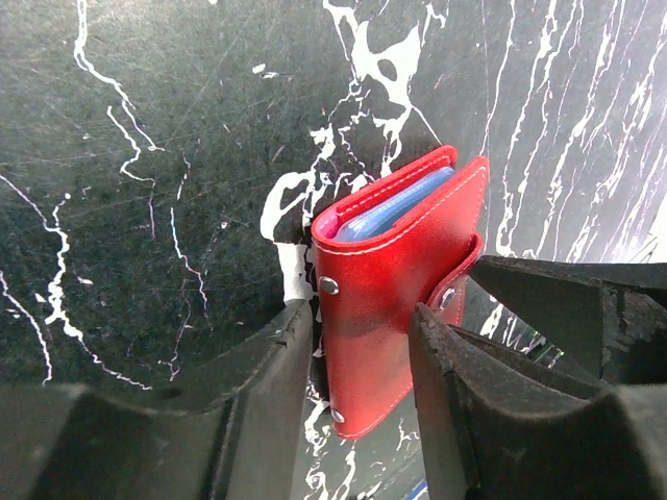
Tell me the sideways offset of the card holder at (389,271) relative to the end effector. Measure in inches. Right 0.4 in
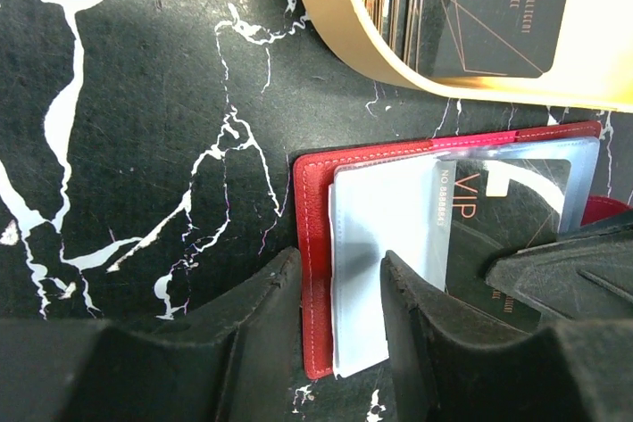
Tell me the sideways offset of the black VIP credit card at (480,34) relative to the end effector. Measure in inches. Right 1.7 in
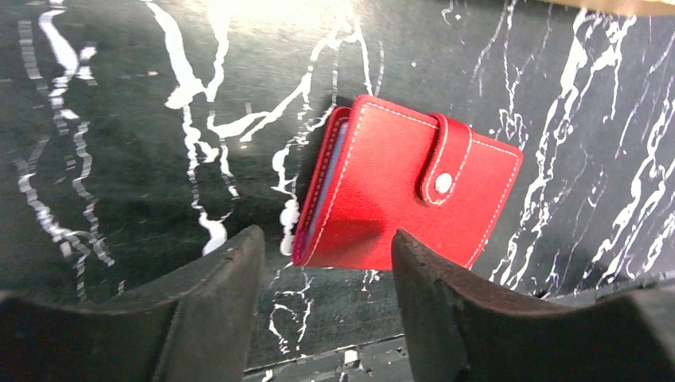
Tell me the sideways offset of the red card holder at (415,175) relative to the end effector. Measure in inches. Right 1.6 in
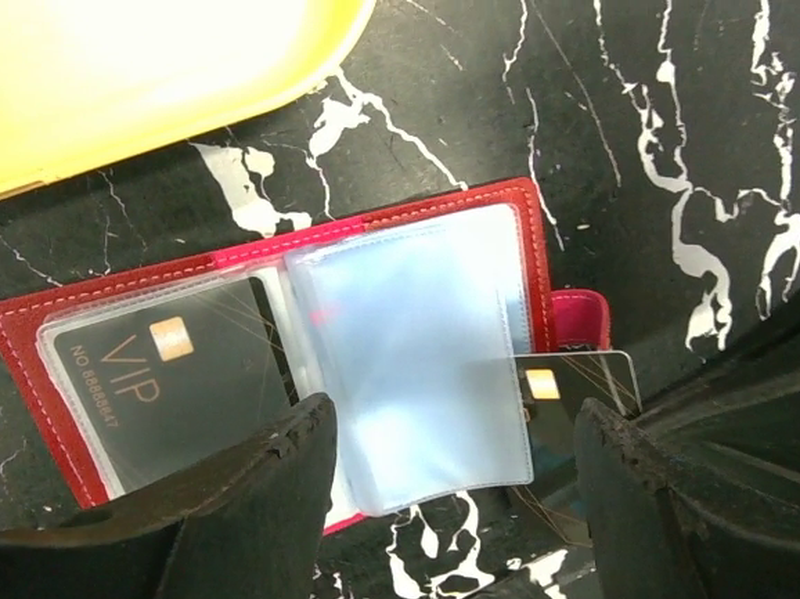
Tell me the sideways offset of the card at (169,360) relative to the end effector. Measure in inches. Left 3.3 in
